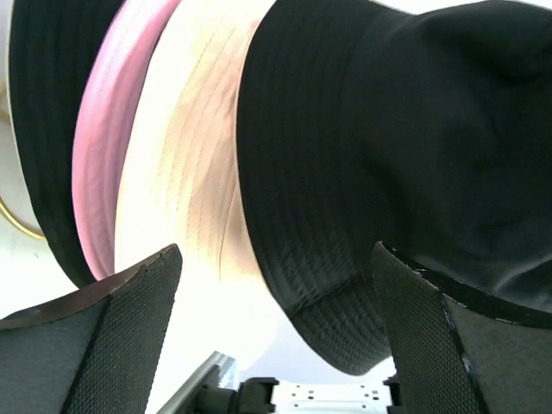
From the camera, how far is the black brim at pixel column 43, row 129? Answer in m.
roughly 0.158 m
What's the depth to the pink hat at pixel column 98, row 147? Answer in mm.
roughly 153 mm
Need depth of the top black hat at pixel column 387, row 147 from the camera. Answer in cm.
roughly 16.4 cm
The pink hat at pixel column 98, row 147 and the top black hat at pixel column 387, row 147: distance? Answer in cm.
roughly 13.5 cm
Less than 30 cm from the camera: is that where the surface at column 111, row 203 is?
yes
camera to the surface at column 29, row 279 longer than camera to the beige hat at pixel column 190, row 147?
yes
